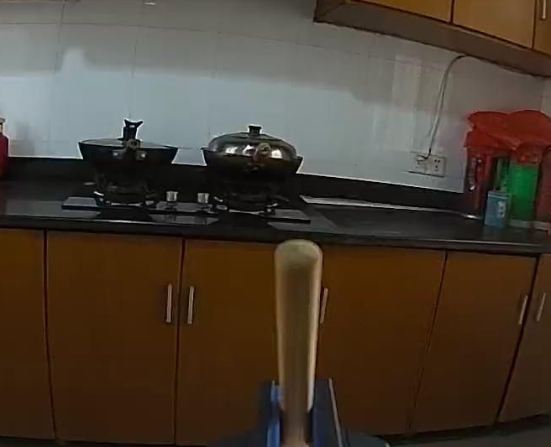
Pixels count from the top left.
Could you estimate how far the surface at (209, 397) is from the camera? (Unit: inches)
56.6 in
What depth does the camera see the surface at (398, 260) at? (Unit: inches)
58.2 in
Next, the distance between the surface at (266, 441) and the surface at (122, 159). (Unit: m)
1.398 m
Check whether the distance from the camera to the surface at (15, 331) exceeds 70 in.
No
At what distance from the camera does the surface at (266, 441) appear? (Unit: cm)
9.1 cm
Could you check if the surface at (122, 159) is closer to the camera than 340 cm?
Yes
